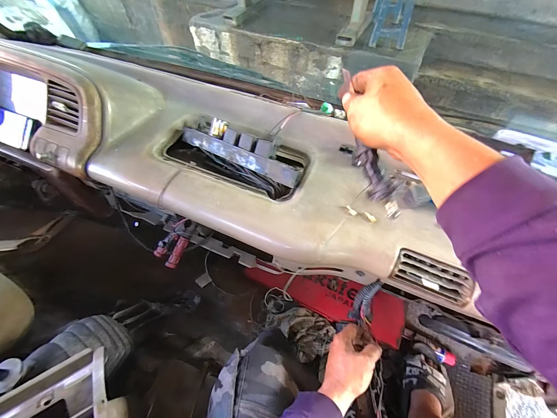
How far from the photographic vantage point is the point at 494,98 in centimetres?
157.0

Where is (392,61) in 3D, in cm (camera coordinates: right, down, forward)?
(65.5, -84.7, 144.4)

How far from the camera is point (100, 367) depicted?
1.276 ft

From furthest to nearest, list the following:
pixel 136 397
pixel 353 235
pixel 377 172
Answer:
pixel 136 397
pixel 353 235
pixel 377 172

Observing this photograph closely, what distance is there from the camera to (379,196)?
30.1 centimetres

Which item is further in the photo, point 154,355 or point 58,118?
point 154,355

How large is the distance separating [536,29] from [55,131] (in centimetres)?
239.4

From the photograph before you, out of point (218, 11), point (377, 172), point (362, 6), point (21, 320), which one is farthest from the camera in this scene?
point (218, 11)

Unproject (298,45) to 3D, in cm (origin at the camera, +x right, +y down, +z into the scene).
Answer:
(13.2, -109.1, 168.7)

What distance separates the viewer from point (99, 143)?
18.48 inches

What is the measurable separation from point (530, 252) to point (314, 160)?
0.343 m

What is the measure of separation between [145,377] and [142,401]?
0.209 feet

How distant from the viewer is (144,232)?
43.92 inches

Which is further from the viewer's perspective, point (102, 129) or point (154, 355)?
point (154, 355)

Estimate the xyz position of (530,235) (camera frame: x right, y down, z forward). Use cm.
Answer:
(16.6, 1.8, 16.6)

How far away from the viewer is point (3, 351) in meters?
0.462

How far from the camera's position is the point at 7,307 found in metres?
0.509

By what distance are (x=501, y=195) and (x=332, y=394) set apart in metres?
0.373

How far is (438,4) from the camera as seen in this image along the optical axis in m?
1.674

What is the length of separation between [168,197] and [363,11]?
1777mm

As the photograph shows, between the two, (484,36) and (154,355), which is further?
(484,36)

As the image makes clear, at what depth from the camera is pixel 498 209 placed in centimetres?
18.1

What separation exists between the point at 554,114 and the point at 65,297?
8.589 ft
